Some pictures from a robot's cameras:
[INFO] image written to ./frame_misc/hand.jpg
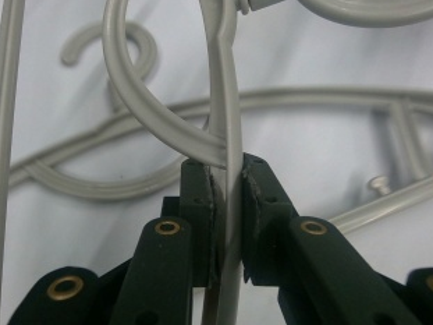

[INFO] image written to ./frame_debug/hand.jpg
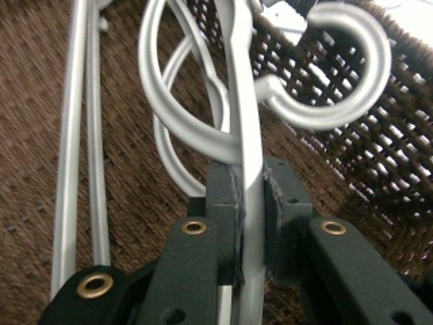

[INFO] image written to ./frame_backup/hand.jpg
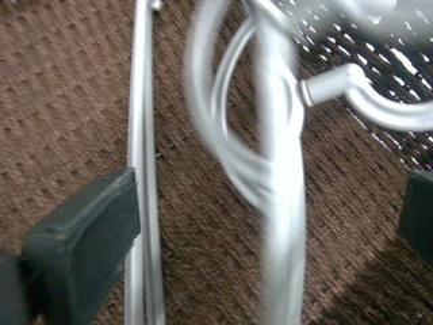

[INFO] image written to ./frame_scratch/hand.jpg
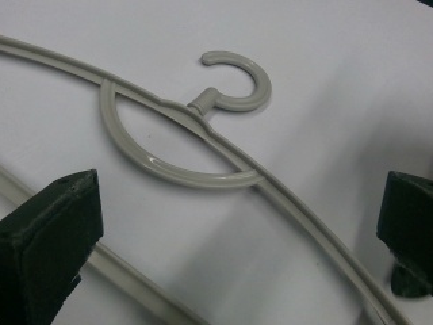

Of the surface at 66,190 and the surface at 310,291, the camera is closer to the surface at 66,190.
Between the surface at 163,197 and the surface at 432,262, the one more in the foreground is the surface at 432,262.
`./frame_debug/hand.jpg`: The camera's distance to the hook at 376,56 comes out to 4 in.
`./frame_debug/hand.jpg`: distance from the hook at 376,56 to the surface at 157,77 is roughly 3 in
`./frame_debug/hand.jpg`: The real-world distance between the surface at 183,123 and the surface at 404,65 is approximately 5 in.
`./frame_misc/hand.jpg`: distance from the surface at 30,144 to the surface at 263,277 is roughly 7 in
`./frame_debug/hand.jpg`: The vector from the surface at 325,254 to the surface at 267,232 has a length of 1 in.
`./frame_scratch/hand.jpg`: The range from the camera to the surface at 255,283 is 6 in.
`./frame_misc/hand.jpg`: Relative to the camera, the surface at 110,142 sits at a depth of 7 in.
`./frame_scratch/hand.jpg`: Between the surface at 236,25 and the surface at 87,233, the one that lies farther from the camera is the surface at 236,25.
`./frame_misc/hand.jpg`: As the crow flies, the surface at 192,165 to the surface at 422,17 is 4 in.
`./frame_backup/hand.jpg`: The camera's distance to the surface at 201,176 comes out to 8 in.
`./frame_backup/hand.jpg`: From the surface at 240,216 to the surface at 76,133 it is 5 in.
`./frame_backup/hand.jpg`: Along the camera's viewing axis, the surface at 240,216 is 8 in out.
